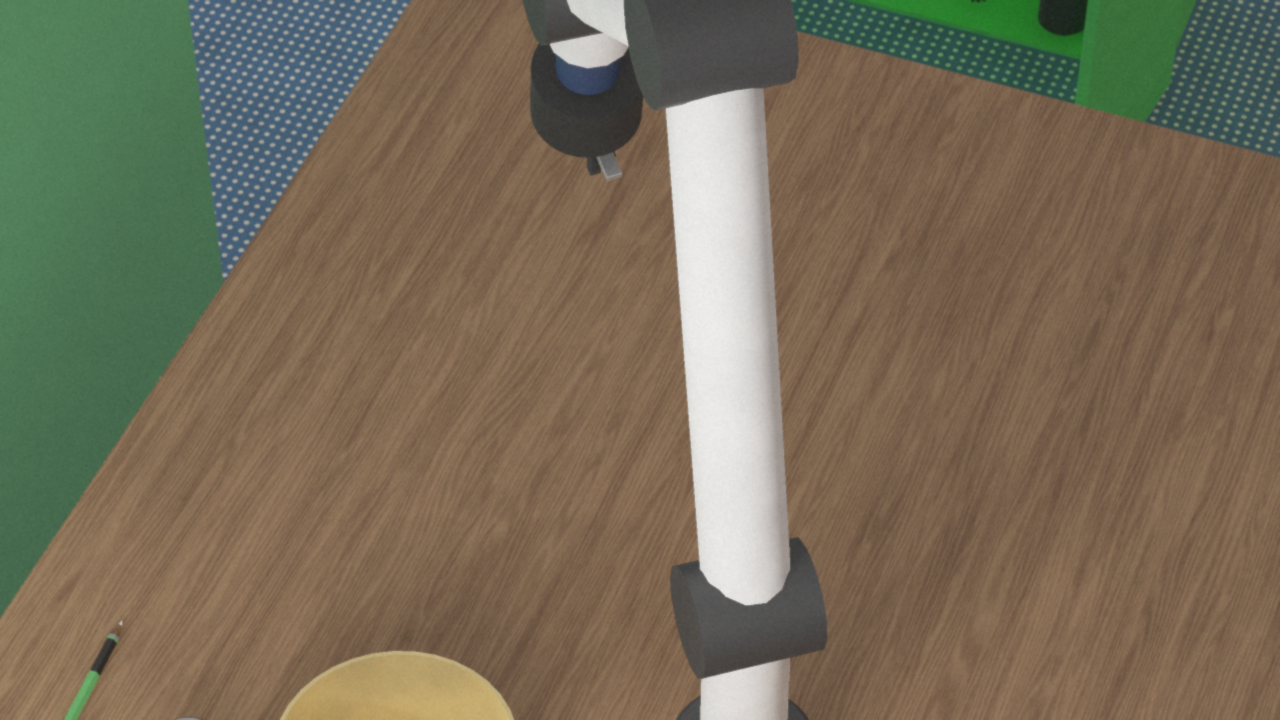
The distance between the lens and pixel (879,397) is 2.72 m.
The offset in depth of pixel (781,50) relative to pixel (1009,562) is -0.54 m.
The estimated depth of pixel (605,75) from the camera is 2.42 m.
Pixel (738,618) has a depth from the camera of 2.30 m.
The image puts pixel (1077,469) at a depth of 2.67 m.
